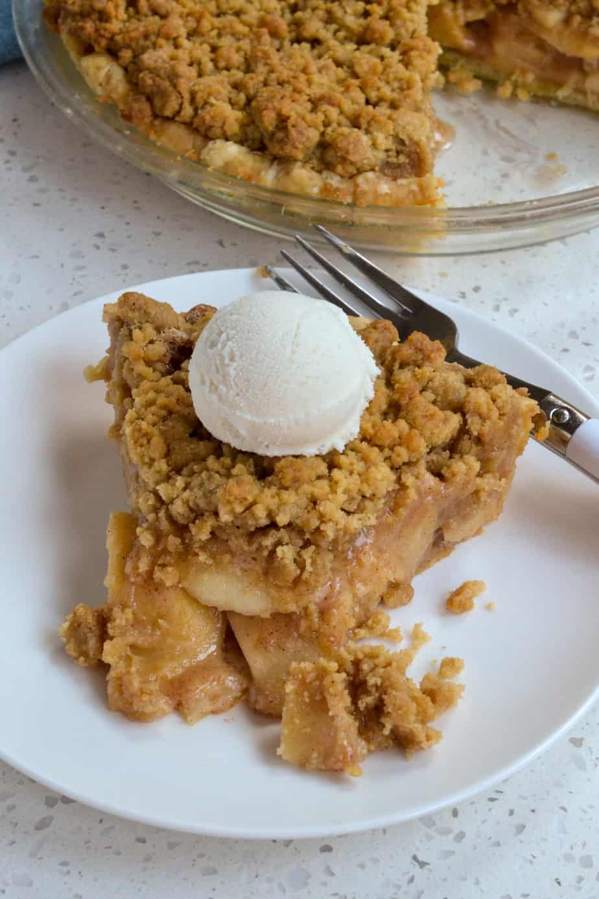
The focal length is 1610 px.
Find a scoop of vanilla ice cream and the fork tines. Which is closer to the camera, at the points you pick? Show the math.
Scoop of vanilla ice cream: at (281, 376), depth ≈ 38.8 cm
Fork tines: at (344, 279), depth ≈ 48.5 cm
Compare the depths: 38.8 < 48.5
Answer: scoop of vanilla ice cream
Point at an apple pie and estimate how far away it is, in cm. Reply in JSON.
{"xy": [287, 541], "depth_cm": 39.0}
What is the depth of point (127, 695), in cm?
37.9
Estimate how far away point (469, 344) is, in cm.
46.4
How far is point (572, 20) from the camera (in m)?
0.59
